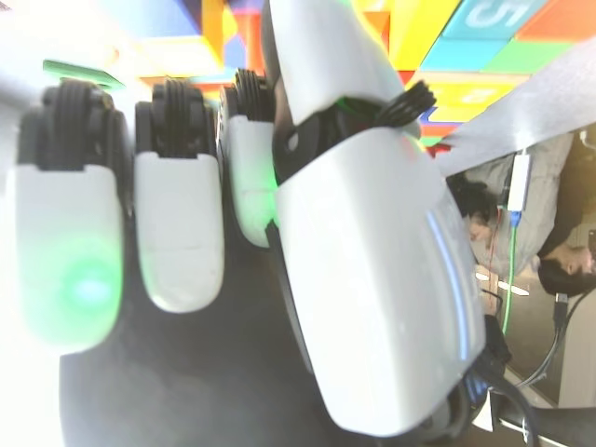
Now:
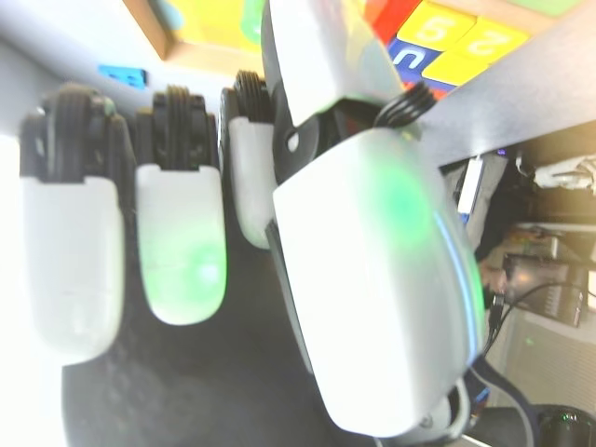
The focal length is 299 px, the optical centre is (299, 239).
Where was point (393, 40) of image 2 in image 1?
hidden
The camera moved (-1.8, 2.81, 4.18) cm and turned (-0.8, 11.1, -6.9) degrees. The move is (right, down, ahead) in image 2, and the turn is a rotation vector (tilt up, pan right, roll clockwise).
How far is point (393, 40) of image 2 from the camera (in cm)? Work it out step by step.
Match in image 1: hidden, so can't triangulate
Estimated depth ≈ 17.4 cm
